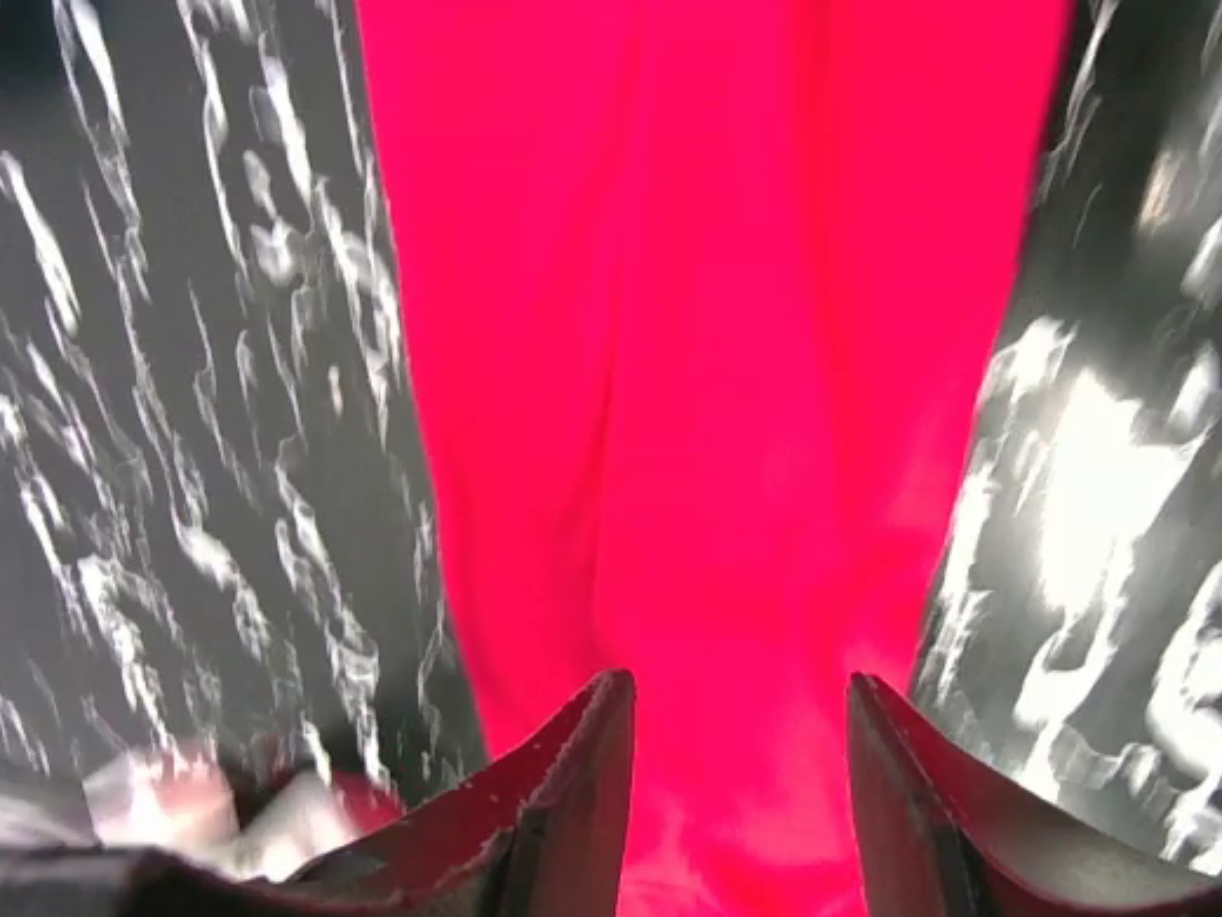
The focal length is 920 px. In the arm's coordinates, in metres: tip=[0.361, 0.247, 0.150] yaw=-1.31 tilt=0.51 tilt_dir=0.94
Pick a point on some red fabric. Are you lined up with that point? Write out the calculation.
Red fabric: pixel (708, 236)
Where the gripper would land: (899, 434)
Error right in the image ≈ -0.053 m
Error up in the image ≈ 0.053 m
Image right, in the arm's axes = (cos(yaw), sin(yaw)) = (cos(-1.31), sin(-1.31)) = (0.258, -0.966)
Image up, in the arm's axes = (-sin(yaw), cos(yaw)) = (0.966, 0.258)
Move = error right × image right + error up × image up = -0.053 × (0.258, -0.966) + 0.053 × (0.966, 0.258) = (0.038, 0.065) m
Goal = tip + move = (0.361, 0.247) + (0.038, 0.065) = (0.399, 0.312) m
Length of the move = √(0.038² + 0.065²) = 0.075 m
Lined up (within 0.02 m)? 0.075 ≥ 0.02, so no
